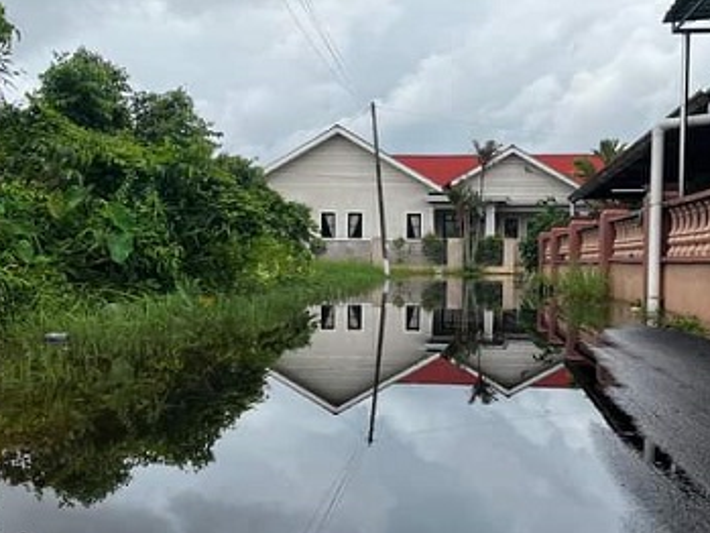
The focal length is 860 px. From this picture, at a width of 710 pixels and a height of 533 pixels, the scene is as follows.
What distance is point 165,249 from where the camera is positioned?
41.7 ft

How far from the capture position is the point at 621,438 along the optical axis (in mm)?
4623

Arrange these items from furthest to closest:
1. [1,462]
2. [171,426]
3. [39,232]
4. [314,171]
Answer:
1. [314,171]
2. [39,232]
3. [171,426]
4. [1,462]

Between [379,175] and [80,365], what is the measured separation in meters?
34.2

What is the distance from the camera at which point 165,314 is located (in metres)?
11.0

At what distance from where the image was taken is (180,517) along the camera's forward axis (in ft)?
12.1

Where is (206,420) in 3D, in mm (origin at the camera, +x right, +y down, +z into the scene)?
(-942, 985, 5643)

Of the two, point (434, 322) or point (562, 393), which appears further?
point (434, 322)

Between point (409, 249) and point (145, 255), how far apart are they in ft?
104

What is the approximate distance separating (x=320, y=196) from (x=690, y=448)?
137 feet

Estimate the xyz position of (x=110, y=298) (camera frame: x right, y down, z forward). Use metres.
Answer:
(-3.13, 0.41, 11.55)

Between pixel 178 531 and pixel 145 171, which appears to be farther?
pixel 145 171

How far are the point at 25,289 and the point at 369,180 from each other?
36.2 metres

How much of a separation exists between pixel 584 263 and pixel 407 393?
551 inches

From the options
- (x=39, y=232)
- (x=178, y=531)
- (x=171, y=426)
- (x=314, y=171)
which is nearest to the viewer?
(x=178, y=531)

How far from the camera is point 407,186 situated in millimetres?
45378

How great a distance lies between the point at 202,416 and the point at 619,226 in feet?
40.6

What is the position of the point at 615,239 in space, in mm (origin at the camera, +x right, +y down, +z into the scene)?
(5239, -556, 16865)

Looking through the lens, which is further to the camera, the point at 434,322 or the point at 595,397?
the point at 434,322

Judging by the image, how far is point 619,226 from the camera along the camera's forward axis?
53.6 feet

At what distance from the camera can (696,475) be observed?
12.1 ft

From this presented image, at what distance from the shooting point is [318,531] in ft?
11.3

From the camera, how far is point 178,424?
17.9 feet
